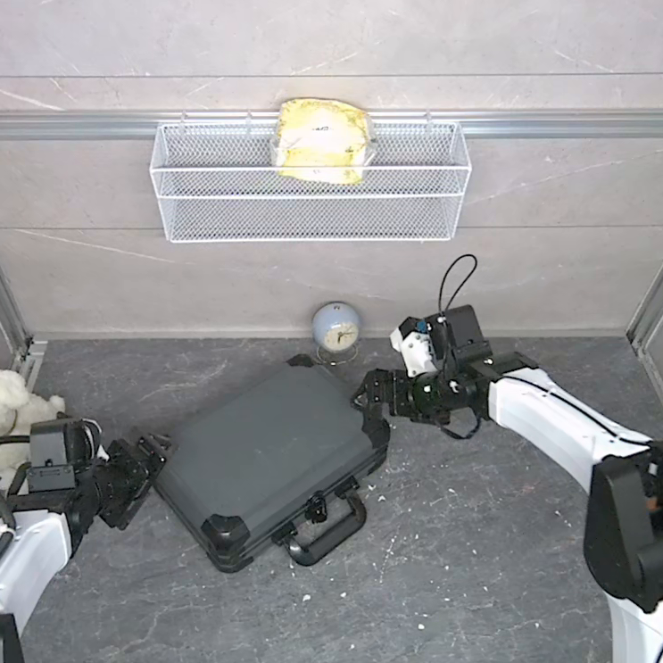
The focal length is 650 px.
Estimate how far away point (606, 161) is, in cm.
99.9
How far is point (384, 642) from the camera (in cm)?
87.3
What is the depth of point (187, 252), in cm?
112.5
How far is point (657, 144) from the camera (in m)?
0.98
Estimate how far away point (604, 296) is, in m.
1.20
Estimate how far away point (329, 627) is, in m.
0.89
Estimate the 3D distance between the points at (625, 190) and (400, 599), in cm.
73.5
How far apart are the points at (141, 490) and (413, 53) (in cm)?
67.9
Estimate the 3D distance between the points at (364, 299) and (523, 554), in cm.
52.4
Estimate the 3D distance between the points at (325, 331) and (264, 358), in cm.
12.6
